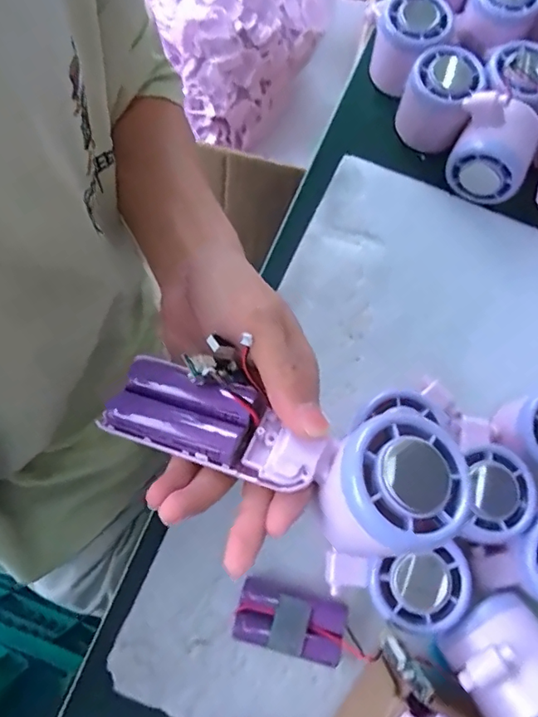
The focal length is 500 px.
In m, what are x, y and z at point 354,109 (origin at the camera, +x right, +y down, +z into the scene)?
(0.075, -0.217, 0.440)

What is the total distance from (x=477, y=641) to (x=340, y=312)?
0.739ft

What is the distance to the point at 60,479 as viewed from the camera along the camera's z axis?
0.397m

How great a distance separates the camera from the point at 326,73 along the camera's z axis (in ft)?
2.357

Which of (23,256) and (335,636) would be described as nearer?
(23,256)

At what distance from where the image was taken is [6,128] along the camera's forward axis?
0.208 m

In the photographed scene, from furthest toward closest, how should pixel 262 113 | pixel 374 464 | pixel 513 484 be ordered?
pixel 262 113
pixel 513 484
pixel 374 464

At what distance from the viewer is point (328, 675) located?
30.5 cm

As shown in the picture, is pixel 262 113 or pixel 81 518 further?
pixel 262 113

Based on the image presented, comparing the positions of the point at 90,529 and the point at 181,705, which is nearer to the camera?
the point at 181,705

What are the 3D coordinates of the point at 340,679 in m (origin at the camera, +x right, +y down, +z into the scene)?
(0.044, 0.195, 0.303)

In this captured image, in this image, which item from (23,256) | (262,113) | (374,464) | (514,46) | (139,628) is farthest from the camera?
(262,113)

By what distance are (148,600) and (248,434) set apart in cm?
16.3

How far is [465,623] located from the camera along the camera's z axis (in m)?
0.278

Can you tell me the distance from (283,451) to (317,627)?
0.150m

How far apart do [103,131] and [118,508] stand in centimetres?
29.6

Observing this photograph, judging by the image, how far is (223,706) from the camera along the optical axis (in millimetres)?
300

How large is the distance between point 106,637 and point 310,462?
20.3cm

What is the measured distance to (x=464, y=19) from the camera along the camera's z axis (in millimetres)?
419

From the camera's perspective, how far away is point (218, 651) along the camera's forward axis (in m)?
0.311

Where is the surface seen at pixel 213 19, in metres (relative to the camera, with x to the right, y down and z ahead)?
(-0.055, -0.338, 0.509)

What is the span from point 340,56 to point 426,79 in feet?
1.354

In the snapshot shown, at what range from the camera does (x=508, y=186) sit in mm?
378
